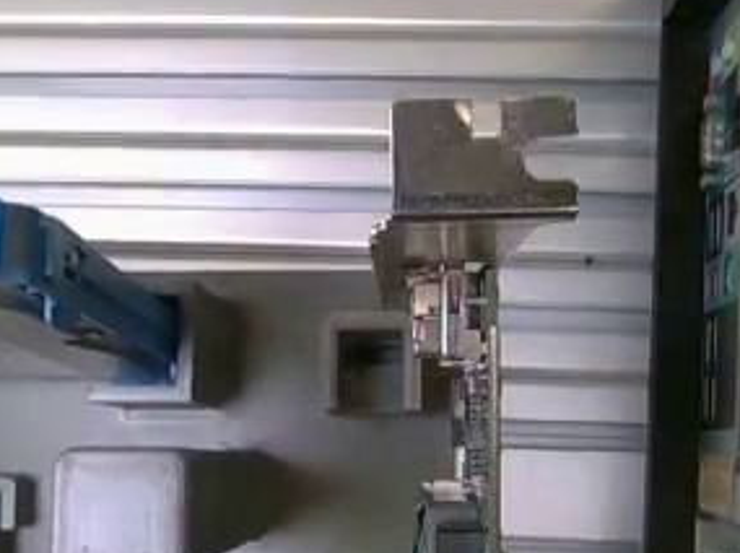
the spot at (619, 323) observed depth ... 34 centimeters.
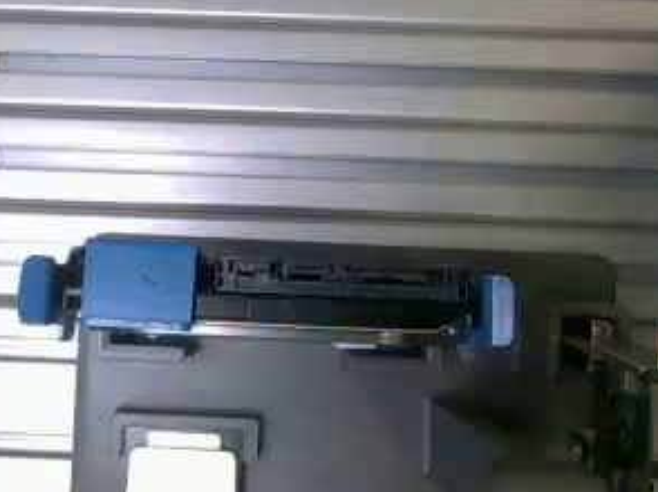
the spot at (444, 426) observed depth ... 32 centimeters.
